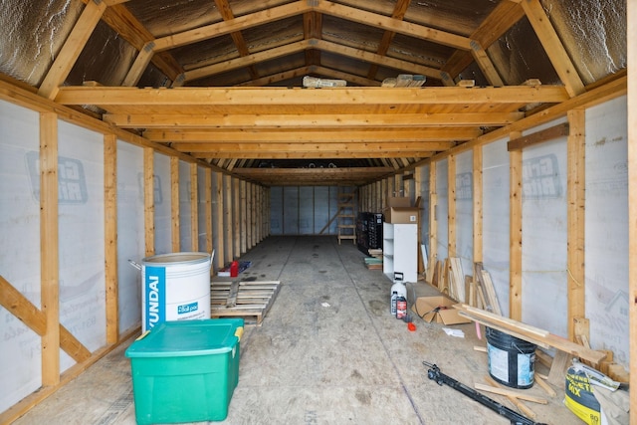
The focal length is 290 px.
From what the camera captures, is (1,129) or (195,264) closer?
(1,129)

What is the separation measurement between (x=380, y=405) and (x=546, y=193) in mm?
2289

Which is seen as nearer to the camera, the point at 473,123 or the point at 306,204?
the point at 473,123

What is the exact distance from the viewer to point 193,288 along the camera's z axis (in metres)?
2.65

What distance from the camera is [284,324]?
138 inches

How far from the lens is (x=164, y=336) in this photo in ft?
6.38

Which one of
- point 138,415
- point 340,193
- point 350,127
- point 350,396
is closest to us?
point 138,415

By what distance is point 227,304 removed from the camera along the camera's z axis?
3.77 meters

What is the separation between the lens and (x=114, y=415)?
1989 mm

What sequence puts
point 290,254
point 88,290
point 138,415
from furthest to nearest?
1. point 290,254
2. point 88,290
3. point 138,415

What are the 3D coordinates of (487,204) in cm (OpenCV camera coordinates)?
(205, -10, 352)

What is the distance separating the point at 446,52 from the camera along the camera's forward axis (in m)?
3.40

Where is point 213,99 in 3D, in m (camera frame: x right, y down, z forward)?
(-0.86, -0.93, 2.38)

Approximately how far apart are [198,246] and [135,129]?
7.51 ft

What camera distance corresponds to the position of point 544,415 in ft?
6.47

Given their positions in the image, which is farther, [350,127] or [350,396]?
[350,127]

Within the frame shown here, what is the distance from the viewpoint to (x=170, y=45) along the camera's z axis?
2.94 meters

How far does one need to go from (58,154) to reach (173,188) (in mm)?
1883

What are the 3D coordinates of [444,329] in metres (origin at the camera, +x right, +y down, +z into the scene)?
(1.46, 1.36, 3.36)

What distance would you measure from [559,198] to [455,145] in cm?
198

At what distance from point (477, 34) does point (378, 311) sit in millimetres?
3355

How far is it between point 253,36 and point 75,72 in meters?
1.96

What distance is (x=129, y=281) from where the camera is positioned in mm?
3270
